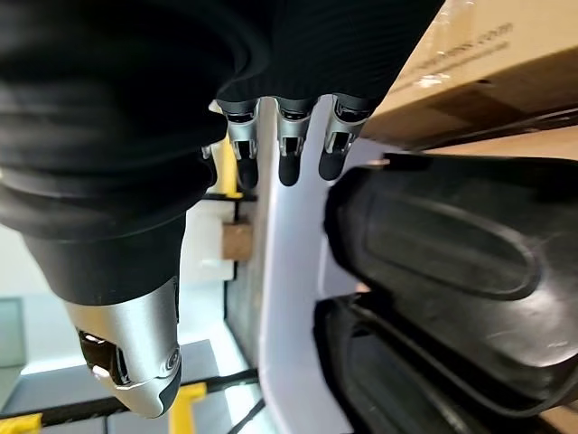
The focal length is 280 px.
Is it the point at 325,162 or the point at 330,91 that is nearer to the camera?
the point at 330,91

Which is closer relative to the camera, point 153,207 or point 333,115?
point 153,207

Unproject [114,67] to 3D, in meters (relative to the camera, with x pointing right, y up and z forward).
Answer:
(-0.023, 0.024, 0.042)

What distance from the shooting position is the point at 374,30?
0.213 ft

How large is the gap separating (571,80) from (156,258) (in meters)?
0.237

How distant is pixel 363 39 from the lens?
67 millimetres

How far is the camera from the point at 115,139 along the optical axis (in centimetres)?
4.6

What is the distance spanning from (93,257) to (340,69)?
3.02 inches

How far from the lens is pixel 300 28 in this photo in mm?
62

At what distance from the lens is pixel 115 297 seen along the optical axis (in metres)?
0.068

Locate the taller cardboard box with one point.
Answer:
[488, 63]

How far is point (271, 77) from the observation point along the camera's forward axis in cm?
7.9

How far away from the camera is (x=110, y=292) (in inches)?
2.61

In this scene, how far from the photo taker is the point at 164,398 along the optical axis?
9.2 cm

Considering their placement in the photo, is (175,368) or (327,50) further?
(175,368)

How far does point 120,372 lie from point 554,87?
0.262m

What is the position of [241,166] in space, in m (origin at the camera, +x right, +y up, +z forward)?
(-0.020, 0.038, 0.170)
